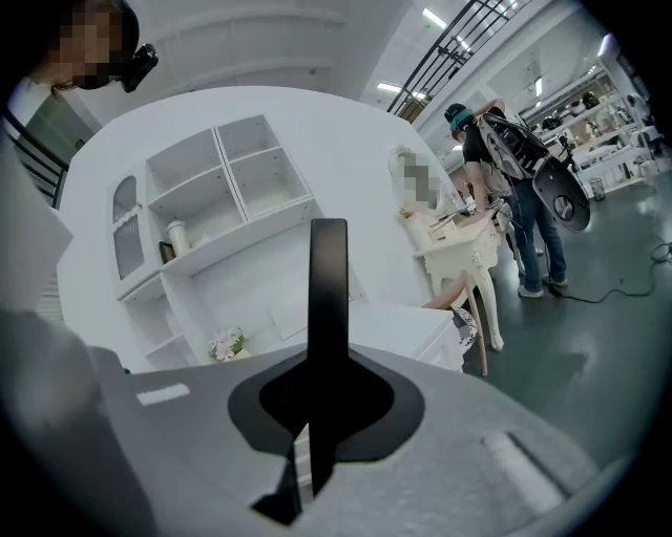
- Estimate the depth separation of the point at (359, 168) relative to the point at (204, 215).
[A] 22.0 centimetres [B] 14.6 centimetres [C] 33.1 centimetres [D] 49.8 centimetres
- C
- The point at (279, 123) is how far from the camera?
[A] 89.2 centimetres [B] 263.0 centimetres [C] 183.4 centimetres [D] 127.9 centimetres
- A
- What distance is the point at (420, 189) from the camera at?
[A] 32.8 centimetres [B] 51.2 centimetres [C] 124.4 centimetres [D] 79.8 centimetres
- C
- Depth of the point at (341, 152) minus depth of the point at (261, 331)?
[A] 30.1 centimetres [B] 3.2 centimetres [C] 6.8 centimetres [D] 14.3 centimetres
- A
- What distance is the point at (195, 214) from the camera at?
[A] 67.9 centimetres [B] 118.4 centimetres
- A
